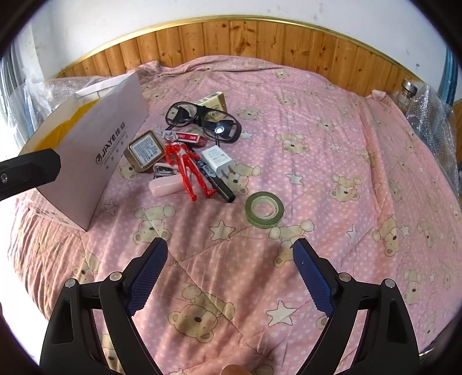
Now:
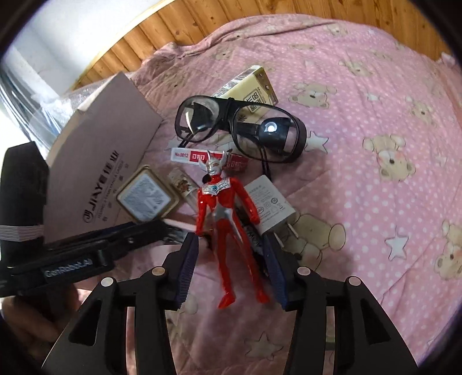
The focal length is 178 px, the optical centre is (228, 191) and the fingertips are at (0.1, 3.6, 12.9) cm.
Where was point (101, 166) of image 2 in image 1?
[114, 128]
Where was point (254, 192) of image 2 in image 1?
[211, 151]
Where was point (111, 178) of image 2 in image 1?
[118, 139]
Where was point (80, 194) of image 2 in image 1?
[97, 142]
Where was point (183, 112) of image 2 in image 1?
[171, 110]
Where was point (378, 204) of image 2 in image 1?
[280, 161]
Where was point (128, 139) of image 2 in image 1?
[131, 119]
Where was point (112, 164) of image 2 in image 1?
[120, 130]
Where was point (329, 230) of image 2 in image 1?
[252, 169]
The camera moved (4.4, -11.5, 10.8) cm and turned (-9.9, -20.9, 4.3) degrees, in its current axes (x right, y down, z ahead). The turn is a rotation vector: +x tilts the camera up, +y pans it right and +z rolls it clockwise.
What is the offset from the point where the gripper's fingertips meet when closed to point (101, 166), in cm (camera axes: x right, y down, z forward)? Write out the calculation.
Same point in image 1: (114, 128)
Lens distortion: too large to triangulate
Depth by eye ≈ 20.8 cm
Right of the camera ≈ -18.6 cm
Down from the camera ≈ -3.6 cm
Offset = (right, down, depth) − fingertips = (-18.6, -3.6, 20.8) − (0.1, 3.6, 12.9) = (-18.7, -7.2, 7.9) cm
Between the fingers? no
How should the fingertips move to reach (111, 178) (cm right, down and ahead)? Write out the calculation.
Same point in image 1: (118, 139)
Lens distortion: too large to triangulate
Depth by eye ≈ 22.8 cm
Right of the camera ≈ -17.9 cm
Down from the camera ≈ -1.9 cm
Offset = (right, down, depth) − fingertips = (-17.9, -1.9, 22.8) − (0.1, 3.6, 12.9) = (-18.0, -5.5, 9.9) cm
Between the fingers? no
